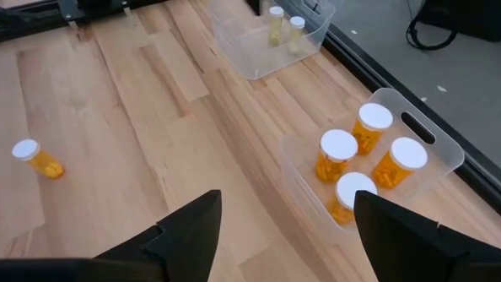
If I want to set a napkin beside the bottle at column 28, row 152 on the side away from the white cap at column 337, row 142, which side of the bottle at column 28, row 152 is that in the image, left or right?
(1) right
(2) left
-> (2)
Would a small rightward shift of the gripper, as seen by the wrist camera, take it away from or toward the white cap at column 337, row 142?
(1) toward
(2) away from
-> (1)
